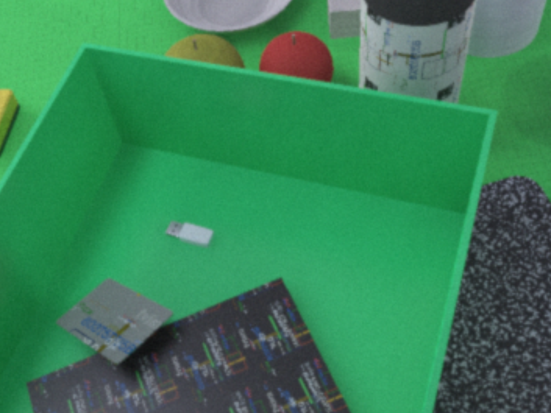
Looking from the camera, how much further away is pixel (108, 25) than pixel (184, 103), in cm?

The depth of pixel (108, 25) minus the depth of pixel (184, 103) comes out to 16.5 centimetres.

Looking from the camera, how much further away is pixel (341, 64) than pixel (337, 331), in cm?

The depth of pixel (341, 64) minus the depth of pixel (337, 331) comes out to 14.5 centimetres.

depth of pixel (33, 173)
Answer in cm.

The depth at pixel (33, 173) is 53.3 centimetres.

Tell me the distance from the camera to pixel (135, 362). Answer in cm.

In camera coordinates, pixel (135, 362) has a depth of 53.4 centimetres.

In three-dimensional space, how far apart are pixel (337, 331) and pixel (341, 64), in cm?

The distance of pixel (337, 331) from pixel (341, 64) is about 26.1 centimetres.

